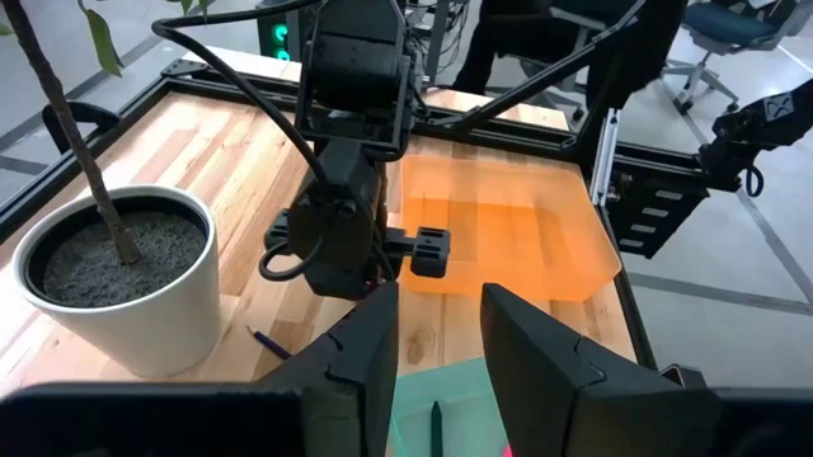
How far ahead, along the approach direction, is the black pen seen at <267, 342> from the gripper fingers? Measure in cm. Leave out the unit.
25.7
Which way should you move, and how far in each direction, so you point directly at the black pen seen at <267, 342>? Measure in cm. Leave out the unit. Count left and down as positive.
(15.6, 19.3)
